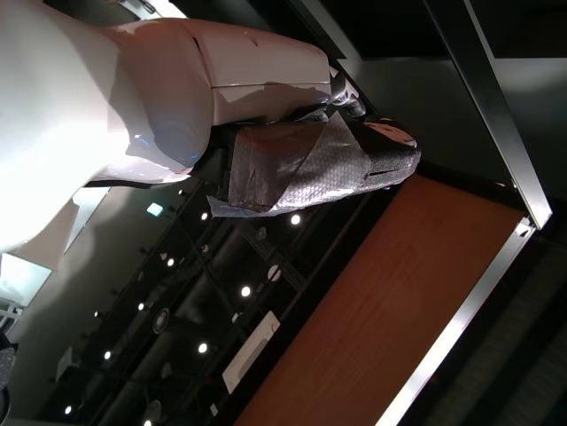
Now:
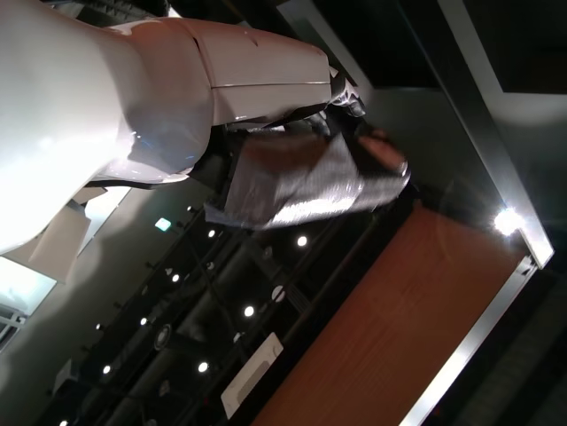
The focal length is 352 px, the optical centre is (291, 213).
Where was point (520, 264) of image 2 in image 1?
[518, 226]
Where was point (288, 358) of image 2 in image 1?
[285, 333]
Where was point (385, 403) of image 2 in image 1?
[384, 373]
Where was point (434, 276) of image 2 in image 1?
[430, 245]
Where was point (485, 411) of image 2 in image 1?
[480, 376]
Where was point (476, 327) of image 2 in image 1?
[473, 294]
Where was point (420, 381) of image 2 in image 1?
[418, 349]
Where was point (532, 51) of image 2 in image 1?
[524, 13]
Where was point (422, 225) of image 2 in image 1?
[416, 194]
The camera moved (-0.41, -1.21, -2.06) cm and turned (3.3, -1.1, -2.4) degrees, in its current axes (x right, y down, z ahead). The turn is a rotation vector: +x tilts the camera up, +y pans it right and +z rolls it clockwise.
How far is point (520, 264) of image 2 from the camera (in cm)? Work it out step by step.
Same point in image 1: (518, 226)
Lens distortion: small
With the camera's turn undone = (518, 226) rotated by (-3.3, 1.1, 2.4) degrees = (528, 256)
Disparity in x = 528 - 520 = 8 px, too small to triangulate
Depth by eye ≈ 53.8 cm
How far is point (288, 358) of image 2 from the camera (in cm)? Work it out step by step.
Same point in image 1: (285, 333)
Lens distortion: small
With the camera's turn undone = (285, 333) rotated by (-3.3, 1.1, 2.4) degrees = (286, 356)
Disparity in x = 286 - 288 = -2 px, too small to triangulate
Depth by eye ≈ 74.5 cm
